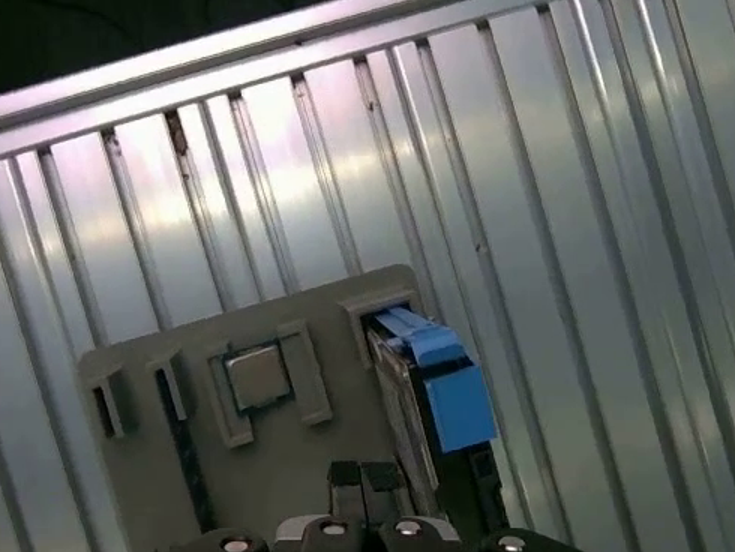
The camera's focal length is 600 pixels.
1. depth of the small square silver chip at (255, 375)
34.3 centimeters
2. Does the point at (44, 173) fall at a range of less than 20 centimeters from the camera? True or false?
false
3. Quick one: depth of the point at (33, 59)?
112.3 centimeters
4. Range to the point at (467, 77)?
37.1 centimeters
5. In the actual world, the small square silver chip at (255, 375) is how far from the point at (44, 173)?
17.9 centimeters
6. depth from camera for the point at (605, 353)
38.5 centimeters
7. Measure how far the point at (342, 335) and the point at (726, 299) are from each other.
24.7 centimeters
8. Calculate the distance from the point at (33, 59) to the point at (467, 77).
109.2 centimeters
